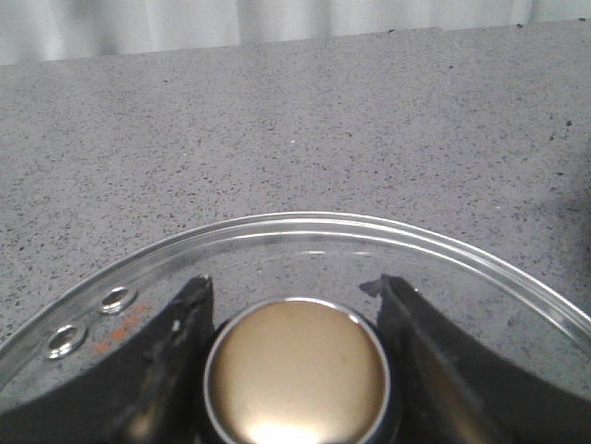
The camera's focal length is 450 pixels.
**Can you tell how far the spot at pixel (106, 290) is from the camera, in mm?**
215 mm

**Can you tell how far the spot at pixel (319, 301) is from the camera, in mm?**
111 mm

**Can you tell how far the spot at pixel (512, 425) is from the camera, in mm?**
90 mm

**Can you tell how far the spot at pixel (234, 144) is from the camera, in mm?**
318 mm

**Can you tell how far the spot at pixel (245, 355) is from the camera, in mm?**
97 mm

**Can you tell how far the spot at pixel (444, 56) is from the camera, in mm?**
415 mm

